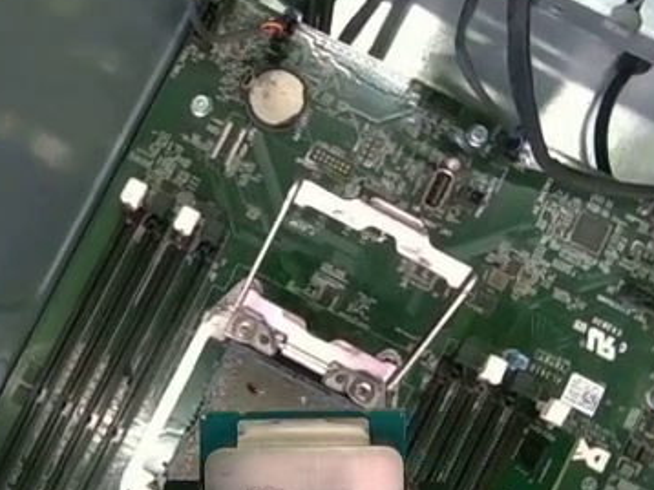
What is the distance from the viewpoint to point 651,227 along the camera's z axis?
271 millimetres

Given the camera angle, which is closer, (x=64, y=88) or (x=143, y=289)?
(x=64, y=88)

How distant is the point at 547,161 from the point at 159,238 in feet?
0.446

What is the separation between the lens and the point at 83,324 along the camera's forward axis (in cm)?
25.3

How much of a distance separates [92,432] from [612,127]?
0.735 ft

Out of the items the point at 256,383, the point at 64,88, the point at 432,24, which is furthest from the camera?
the point at 432,24

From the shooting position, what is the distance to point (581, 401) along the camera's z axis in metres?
0.266

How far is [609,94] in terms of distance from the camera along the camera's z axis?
0.904 ft

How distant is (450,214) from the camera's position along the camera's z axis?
26.6cm

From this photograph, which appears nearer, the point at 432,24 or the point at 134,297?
the point at 134,297

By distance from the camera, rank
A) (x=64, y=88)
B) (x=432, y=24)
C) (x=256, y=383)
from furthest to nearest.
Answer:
(x=432, y=24)
(x=256, y=383)
(x=64, y=88)

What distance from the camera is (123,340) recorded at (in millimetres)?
251

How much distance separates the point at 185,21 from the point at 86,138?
6.4cm

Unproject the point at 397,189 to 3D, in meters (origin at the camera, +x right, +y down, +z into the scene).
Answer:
(0.025, -0.020, 0.265)

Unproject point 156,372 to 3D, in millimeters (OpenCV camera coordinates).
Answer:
(-61, 45, 255)

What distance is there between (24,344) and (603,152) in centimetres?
22.3

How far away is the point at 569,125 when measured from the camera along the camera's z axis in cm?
28.4

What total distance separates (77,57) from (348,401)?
14.5 centimetres

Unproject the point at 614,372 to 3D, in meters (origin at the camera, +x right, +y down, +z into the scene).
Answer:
(0.102, 0.045, 0.267)

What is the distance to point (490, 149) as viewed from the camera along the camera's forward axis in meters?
0.268

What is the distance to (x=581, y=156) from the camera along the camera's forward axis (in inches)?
11.17

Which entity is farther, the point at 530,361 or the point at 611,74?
the point at 611,74

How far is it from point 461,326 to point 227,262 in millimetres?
86
